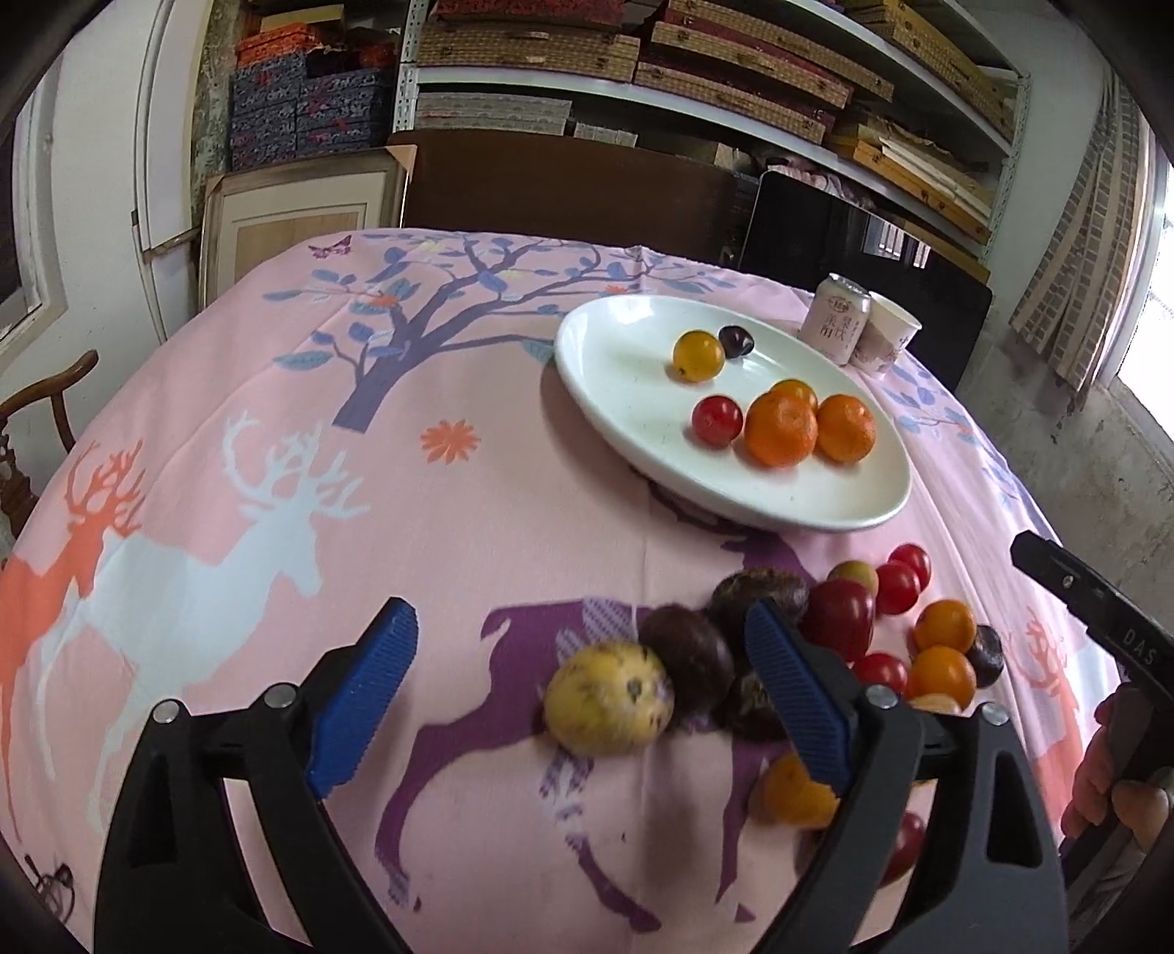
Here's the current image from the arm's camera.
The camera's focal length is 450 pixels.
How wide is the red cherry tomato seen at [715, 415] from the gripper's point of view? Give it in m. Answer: 0.029
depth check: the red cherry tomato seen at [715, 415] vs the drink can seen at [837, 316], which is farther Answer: drink can
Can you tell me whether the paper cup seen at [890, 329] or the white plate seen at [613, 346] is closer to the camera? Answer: white plate
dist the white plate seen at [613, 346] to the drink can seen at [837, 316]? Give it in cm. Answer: 26.6
